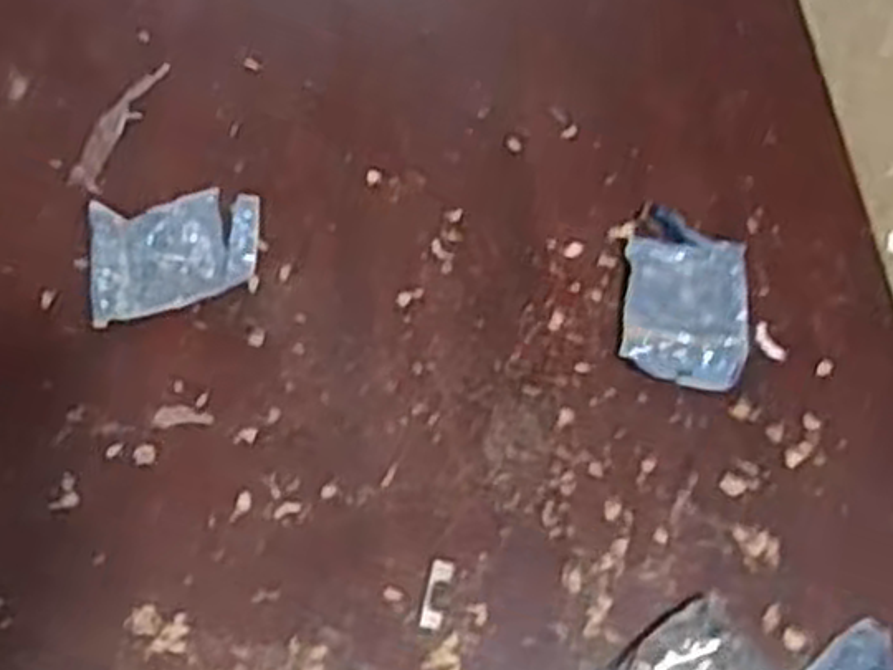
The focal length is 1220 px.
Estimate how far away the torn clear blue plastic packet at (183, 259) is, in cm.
132.8
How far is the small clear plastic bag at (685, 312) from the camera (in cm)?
134.5
